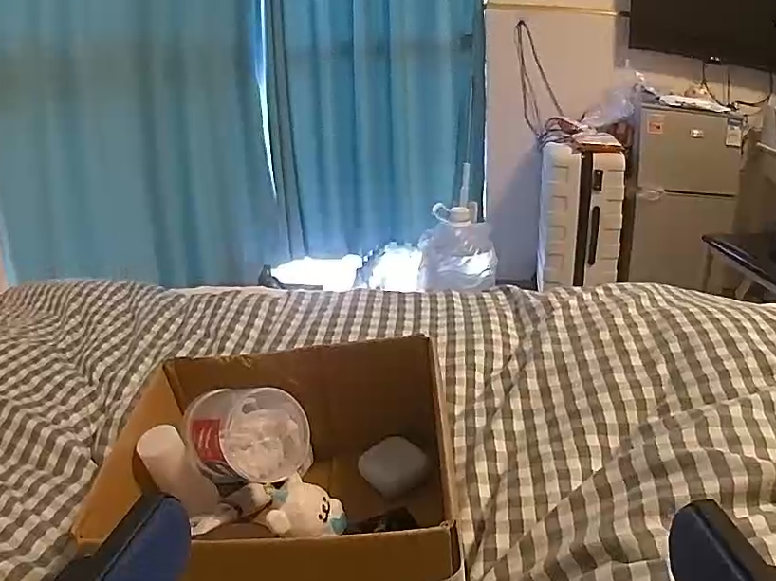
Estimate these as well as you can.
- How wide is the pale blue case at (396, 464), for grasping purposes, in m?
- About 0.048 metres.
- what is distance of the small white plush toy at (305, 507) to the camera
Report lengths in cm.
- Roughly 36.2 centimetres from the viewpoint.
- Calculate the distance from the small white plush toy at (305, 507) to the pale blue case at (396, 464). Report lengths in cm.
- 9.5 centimetres or so.
